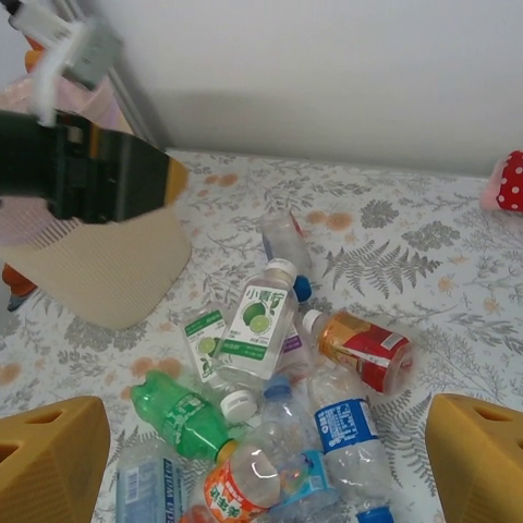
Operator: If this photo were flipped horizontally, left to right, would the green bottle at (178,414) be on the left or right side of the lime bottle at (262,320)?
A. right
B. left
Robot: A
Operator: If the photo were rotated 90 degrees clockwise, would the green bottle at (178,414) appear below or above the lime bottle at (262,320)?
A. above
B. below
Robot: A
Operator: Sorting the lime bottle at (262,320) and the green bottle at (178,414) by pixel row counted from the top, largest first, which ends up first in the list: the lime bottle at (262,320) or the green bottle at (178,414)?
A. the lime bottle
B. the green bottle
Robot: B
